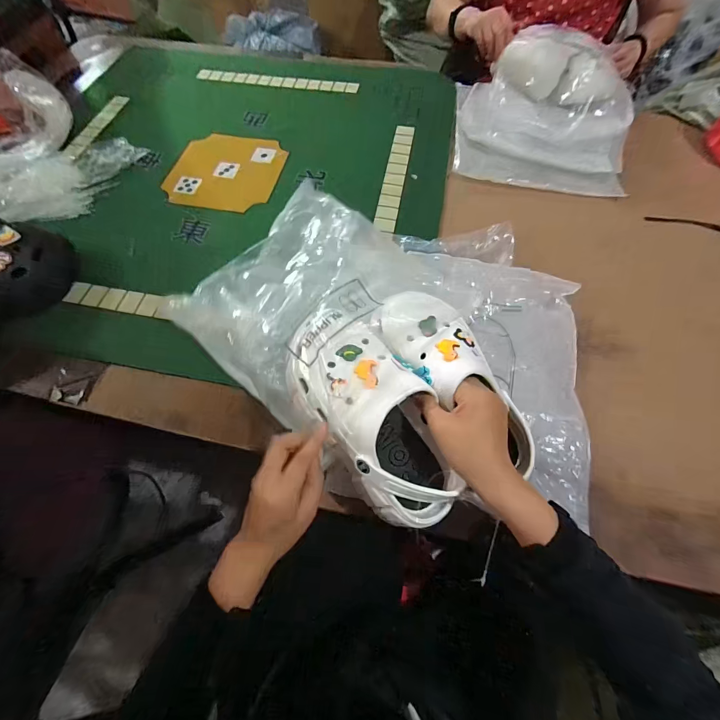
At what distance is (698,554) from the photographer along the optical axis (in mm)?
409

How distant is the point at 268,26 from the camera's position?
152.6 centimetres

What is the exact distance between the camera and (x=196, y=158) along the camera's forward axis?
67.8 centimetres

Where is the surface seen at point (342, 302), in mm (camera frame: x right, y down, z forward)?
(-19, -64, 383)

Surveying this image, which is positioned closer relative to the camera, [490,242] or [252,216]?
[490,242]

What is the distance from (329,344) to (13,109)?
857 millimetres

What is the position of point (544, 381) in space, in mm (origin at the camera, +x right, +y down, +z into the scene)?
(256, 30, 477)

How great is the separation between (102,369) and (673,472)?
95.9 centimetres

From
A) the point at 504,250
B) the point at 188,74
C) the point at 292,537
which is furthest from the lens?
the point at 188,74

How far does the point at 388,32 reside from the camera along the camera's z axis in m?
1.422

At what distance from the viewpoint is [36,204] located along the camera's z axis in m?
0.586

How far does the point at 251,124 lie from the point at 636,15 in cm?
94.7

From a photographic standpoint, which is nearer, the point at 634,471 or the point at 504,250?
the point at 504,250

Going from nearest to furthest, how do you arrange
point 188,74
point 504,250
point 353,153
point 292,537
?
1. point 292,537
2. point 504,250
3. point 353,153
4. point 188,74

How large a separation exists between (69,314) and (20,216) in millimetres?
228

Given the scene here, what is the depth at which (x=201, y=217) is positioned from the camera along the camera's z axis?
61.0 cm

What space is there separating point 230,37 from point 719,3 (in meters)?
2.042

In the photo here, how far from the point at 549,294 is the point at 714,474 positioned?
1.354 feet

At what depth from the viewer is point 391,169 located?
655mm

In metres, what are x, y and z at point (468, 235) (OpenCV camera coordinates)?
(0.184, -0.211, 0.583)

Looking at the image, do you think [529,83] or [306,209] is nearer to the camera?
[306,209]

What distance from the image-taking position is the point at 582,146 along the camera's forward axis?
2.109ft

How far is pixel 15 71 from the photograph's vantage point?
660 millimetres
